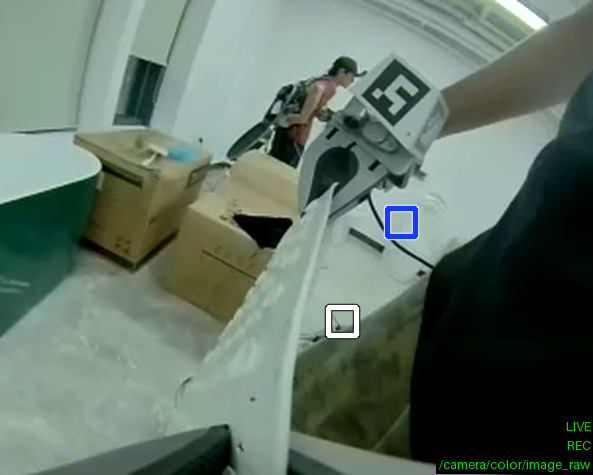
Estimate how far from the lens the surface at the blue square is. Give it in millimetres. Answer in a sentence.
The surface at the blue square lies at roughly 3671 millimeters from the camera.
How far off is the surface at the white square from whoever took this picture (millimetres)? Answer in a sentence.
The distance between the camera and the surface at the white square comes out to 1971 millimeters.
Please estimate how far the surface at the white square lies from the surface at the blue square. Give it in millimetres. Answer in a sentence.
The straight-line distance between the surface at the white square and the surface at the blue square is 2091 millimeters.
